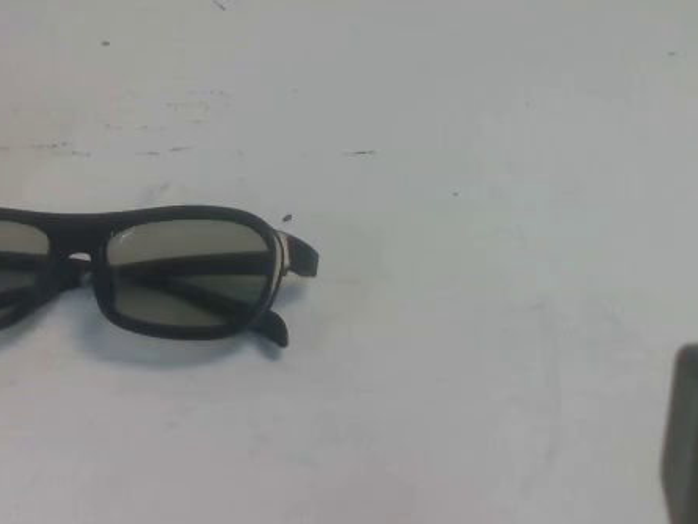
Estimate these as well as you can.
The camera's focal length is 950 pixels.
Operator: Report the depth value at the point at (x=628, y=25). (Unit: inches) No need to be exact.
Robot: 17 inches
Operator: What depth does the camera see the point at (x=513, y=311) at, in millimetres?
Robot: 314 millimetres
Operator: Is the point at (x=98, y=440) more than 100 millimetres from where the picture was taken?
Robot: yes
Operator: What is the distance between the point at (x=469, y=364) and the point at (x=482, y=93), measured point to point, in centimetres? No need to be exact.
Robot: 15 centimetres
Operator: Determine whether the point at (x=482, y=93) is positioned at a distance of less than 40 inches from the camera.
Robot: yes
